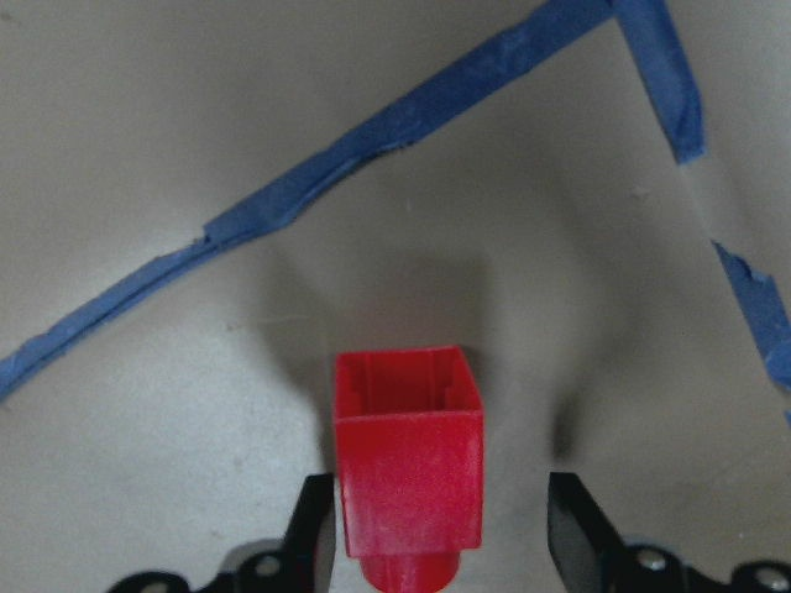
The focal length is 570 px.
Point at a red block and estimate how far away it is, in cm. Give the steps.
Pixel: (386, 468)
Opposite edges: (339, 470), (482, 470)
Size in pixels = 482 - 339 = 143 px
Actual size ≈ 3.0 cm
Depth = focal length × actual size / size in pixels = 570 × 3.0 / 143 = 12.0 cm
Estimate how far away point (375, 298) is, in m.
0.141
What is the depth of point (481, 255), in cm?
13.9
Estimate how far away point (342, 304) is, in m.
0.141
